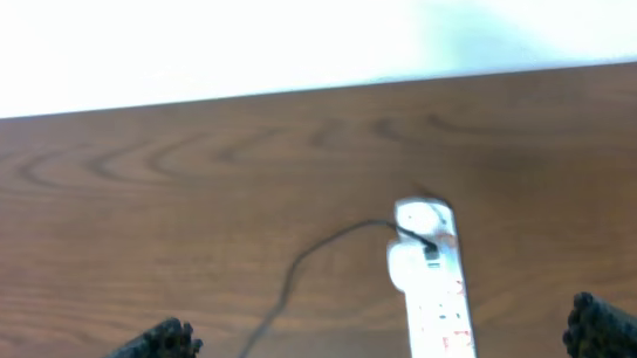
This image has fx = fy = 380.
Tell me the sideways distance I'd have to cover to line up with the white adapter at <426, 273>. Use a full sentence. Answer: To be in line with the white adapter at <426, 273>, the fingertips should slide 6.5 centimeters right.
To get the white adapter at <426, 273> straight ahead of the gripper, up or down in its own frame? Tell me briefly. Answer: The gripper should go down.
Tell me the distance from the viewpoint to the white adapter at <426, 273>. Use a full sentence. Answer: The estimated depth of the white adapter at <426, 273> from the camera is 40.2 centimeters.
